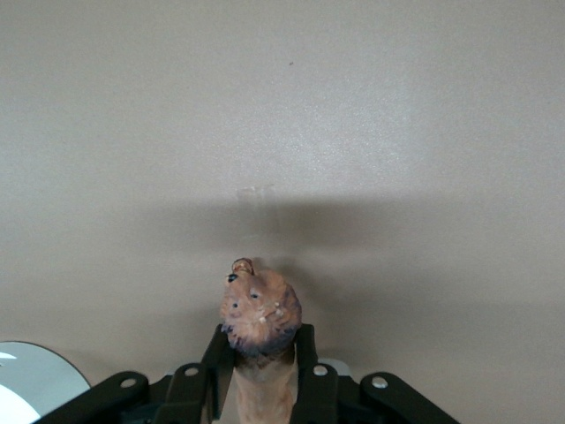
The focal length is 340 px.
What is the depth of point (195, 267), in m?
0.21
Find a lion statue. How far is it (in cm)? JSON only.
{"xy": [258, 311], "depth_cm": 14.2}
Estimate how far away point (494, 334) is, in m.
0.20
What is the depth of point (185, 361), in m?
0.22
